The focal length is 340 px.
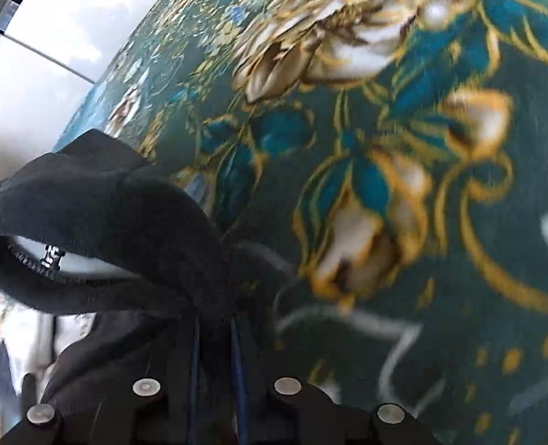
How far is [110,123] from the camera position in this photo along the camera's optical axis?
1.796 feet

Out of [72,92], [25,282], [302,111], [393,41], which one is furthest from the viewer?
[72,92]

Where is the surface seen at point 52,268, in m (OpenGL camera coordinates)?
(-0.092, -0.019, -0.119)

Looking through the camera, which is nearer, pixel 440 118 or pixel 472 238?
pixel 472 238

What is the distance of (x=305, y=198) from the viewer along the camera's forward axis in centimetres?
15.3

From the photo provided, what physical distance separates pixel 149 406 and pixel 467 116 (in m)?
0.138

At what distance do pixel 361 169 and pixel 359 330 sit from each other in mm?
64

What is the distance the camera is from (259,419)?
6.9 centimetres

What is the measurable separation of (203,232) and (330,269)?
50 mm

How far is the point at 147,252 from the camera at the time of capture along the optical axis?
0.365ft

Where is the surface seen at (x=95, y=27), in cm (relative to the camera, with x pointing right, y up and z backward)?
(-77.0, 91.8, -121.1)

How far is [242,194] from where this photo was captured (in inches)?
7.32

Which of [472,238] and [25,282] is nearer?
[472,238]

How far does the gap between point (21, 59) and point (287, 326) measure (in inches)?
68.02

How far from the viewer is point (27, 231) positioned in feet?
0.309

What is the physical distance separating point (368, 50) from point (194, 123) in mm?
166

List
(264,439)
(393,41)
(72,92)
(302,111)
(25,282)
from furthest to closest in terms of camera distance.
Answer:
(72,92), (302,111), (393,41), (25,282), (264,439)

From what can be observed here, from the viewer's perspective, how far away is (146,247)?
11.1 centimetres

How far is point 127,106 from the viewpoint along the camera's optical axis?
0.505 metres

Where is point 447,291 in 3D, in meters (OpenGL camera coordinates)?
(0.054, -0.020, -0.093)

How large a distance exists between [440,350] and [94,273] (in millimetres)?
129

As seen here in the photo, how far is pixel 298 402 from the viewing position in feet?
0.235

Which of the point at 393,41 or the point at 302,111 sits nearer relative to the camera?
the point at 393,41
